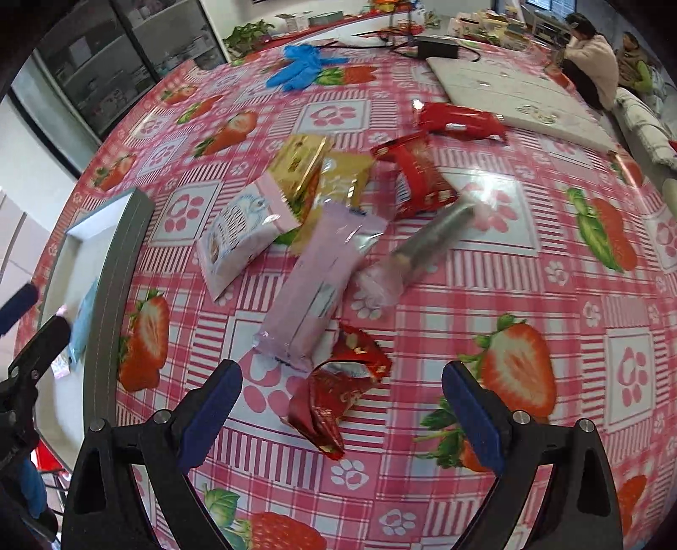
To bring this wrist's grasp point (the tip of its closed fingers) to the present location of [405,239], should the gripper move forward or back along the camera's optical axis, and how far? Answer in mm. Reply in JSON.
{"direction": "forward", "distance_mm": 24}

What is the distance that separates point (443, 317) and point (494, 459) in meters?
0.084

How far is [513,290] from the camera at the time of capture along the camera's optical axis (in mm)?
130

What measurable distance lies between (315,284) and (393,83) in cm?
27.5

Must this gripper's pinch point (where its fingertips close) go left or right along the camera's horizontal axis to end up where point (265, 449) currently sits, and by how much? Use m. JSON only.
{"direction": "left", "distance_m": 0.042}

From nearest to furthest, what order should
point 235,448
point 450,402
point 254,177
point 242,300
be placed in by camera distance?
point 450,402, point 235,448, point 242,300, point 254,177

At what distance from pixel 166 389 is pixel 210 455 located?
0.056m

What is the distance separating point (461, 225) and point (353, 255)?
0.068 metres

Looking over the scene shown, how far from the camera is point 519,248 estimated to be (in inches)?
5.44

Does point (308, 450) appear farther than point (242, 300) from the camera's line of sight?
No

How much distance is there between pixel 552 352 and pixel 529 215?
0.096 m

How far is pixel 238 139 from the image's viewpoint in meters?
0.231

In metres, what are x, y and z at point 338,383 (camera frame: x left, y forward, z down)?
(0.001, 0.101, 0.038)

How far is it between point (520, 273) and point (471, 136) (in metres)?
0.132

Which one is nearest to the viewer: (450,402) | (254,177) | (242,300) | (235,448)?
(450,402)

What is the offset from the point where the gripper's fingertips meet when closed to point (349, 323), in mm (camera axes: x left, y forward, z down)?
(-3, 10, -18)

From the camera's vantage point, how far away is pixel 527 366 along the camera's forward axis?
11.3 centimetres

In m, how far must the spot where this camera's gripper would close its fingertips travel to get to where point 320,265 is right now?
0.050

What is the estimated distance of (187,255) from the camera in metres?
0.180

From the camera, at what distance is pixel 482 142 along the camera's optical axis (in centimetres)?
17.8

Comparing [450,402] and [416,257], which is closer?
[450,402]

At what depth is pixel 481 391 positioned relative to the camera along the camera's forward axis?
81 mm

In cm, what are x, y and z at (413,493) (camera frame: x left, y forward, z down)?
(-3.7, 9.9, 10.4)

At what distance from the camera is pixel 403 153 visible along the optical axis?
144mm

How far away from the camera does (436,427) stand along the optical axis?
0.112 meters

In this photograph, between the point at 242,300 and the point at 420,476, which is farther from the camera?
the point at 242,300

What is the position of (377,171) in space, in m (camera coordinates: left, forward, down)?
(-0.027, 0.178, -0.087)
